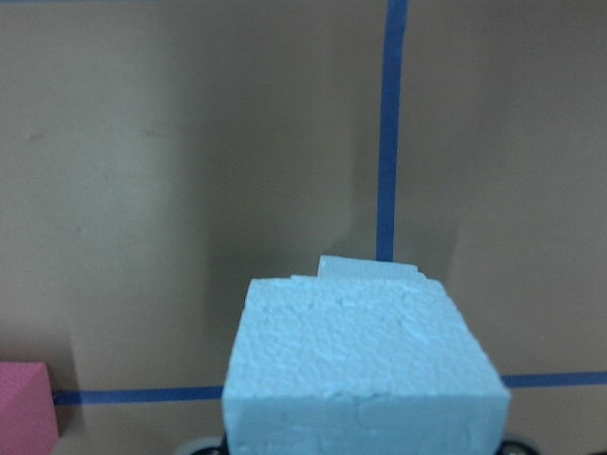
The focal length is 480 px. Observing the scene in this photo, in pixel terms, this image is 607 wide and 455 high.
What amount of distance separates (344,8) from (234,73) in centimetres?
5.8

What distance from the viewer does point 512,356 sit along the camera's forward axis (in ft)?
0.90

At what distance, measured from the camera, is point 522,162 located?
239mm

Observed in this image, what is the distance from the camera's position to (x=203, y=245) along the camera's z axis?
0.25 m

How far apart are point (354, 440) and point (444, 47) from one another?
18.3 cm

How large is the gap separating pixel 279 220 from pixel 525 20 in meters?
0.15

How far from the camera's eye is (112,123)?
0.23 metres

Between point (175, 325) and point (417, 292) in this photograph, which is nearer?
point (417, 292)

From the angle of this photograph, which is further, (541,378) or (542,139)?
(541,378)

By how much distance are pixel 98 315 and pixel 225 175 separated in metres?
0.11

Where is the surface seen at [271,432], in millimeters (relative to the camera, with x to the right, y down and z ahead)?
(-7, 44, 102)

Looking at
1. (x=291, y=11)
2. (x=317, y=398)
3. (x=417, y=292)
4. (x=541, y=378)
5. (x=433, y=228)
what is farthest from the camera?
(x=541, y=378)

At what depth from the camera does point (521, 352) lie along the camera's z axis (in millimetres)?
274

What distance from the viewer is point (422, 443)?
0.347 feet

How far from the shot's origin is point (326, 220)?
247 mm

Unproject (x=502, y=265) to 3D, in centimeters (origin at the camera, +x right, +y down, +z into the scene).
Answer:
(10.7, 2.0, 25.6)

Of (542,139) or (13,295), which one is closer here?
(542,139)

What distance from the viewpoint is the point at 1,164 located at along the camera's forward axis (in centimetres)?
23.7

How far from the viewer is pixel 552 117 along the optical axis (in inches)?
9.13

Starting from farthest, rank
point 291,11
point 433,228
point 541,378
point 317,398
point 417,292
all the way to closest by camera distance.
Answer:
point 541,378 → point 433,228 → point 291,11 → point 417,292 → point 317,398

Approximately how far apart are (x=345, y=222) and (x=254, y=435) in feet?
0.51

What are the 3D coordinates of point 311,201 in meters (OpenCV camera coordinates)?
(0.004, -0.013, 0.244)

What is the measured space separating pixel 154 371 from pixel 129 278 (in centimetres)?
5.9
